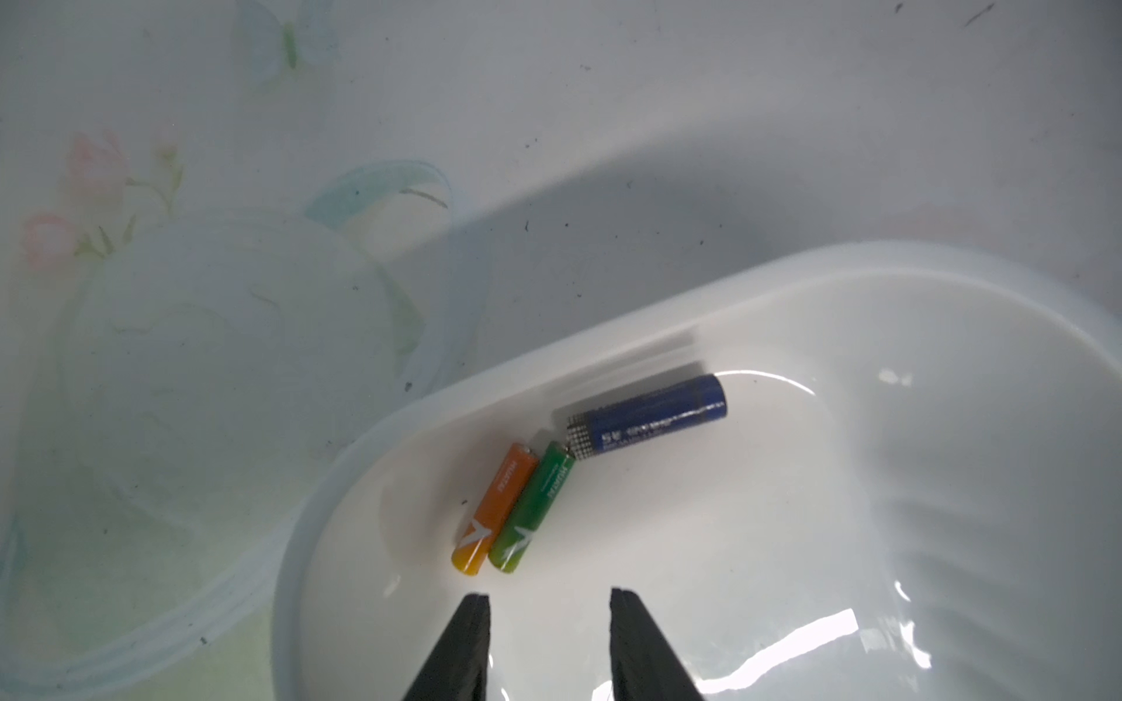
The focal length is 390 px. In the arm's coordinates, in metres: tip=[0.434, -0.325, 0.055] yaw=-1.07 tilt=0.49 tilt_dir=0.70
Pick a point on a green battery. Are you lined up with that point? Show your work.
Green battery: pixel (555, 465)
Going straight down, the gripper lands at: (562, 533)
Error right in the picture ≈ -0.002 m
Error up in the picture ≈ 0.022 m
Picture right, in the arm's axes = (cos(yaw), sin(yaw)) = (cos(-1.07), sin(-1.07)) = (0.480, -0.877)
Picture up, in the arm's axes = (-sin(yaw), cos(yaw)) = (0.877, 0.480)
Move = error right × picture right + error up × picture up = -0.002 × (0.480, -0.877) + 0.022 × (0.877, 0.480) = (0.018, 0.012) m
Goal = tip + move = (0.434, -0.325) + (0.018, 0.012) = (0.452, -0.313) m
Length of the move = √(0.018² + 0.012²) = 0.022 m
Lined up (within 0.02 m)? 0.022 ≥ 0.02, so no
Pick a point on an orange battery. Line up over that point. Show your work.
Orange battery: pixel (520, 461)
Going straight down, the gripper lands at: (562, 533)
Error right in the picture ≈ -0.013 m
Error up in the picture ≈ 0.022 m
Picture right, in the arm's axes = (cos(yaw), sin(yaw)) = (cos(-1.07), sin(-1.07)) = (0.480, -0.877)
Picture up, in the arm's axes = (-sin(yaw), cos(yaw)) = (0.877, 0.480)
Move = error right × picture right + error up × picture up = -0.013 × (0.480, -0.877) + 0.022 × (0.877, 0.480) = (0.013, 0.022) m
Goal = tip + move = (0.434, -0.325) + (0.013, 0.022) = (0.447, -0.303) m
Length of the move = √(0.013² + 0.022²) = 0.026 m
Lined up before moving (within 0.02 m)? 0.026 ≥ 0.02, so no
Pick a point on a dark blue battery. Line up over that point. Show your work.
Dark blue battery: pixel (684, 405)
Going straight down, the gripper lands at: (562, 533)
Error right in the picture ≈ 0.037 m
Error up in the picture ≈ 0.040 m
Picture right, in the arm's axes = (cos(yaw), sin(yaw)) = (cos(-1.07), sin(-1.07)) = (0.480, -0.877)
Picture up, in the arm's axes = (-sin(yaw), cos(yaw)) = (0.877, 0.480)
Move = error right × picture right + error up × picture up = 0.037 × (0.480, -0.877) + 0.040 × (0.877, 0.480) = (0.053, -0.013) m
Goal = tip + move = (0.434, -0.325) + (0.053, -0.013) = (0.487, -0.338) m
Length of the move = √(0.053² + (-0.013)²) = 0.055 m
Lined up before moving (within 0.02 m)? 0.055 ≥ 0.02, so no
